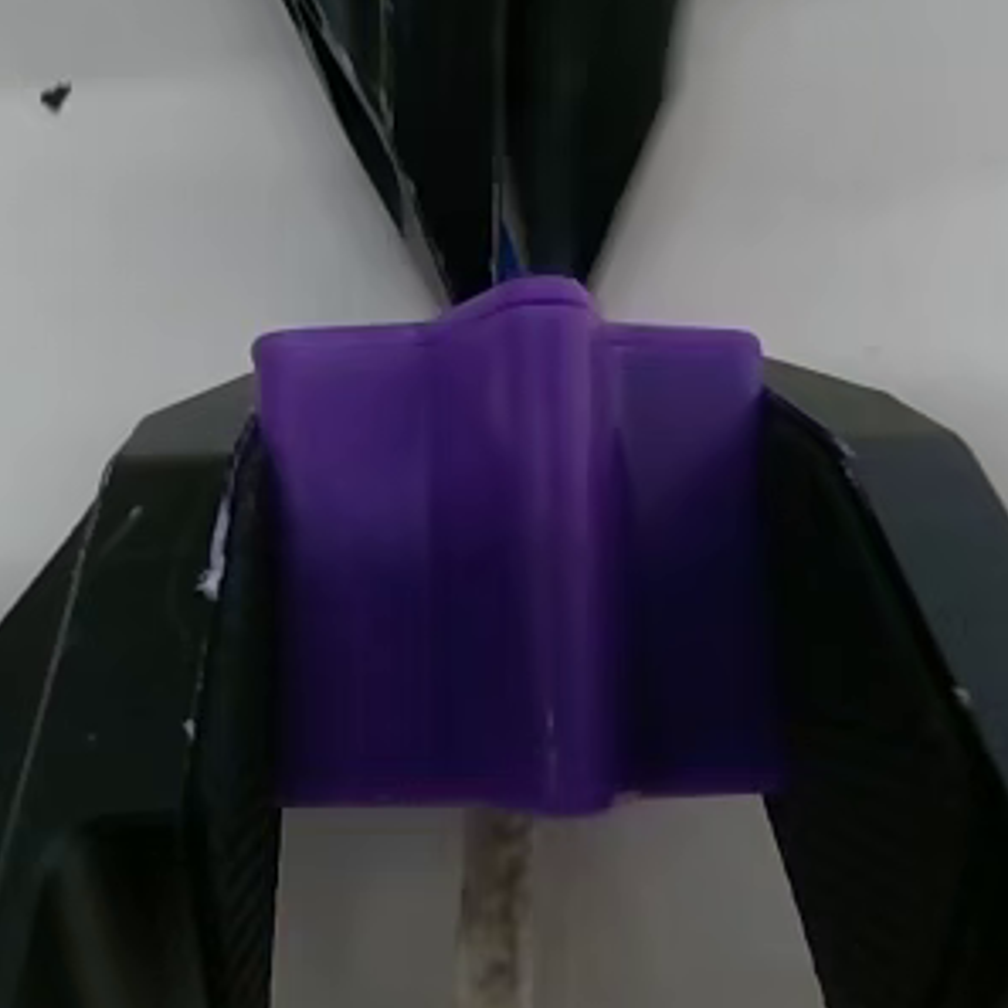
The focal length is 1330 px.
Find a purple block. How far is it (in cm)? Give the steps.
Position in the image: (517, 473)
Endpoints: (503, 287), (536, 809)
Size in the image = √((536 - 503)² + (809 - 287)²) = 523 px
Real size ≈ 3.0 cm
Distance = focal length · real size / size in the image = 1330 · 3.0 / 523 = 7.6 cm
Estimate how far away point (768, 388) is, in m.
0.08
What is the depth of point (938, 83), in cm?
11.0
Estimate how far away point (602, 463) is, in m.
0.08
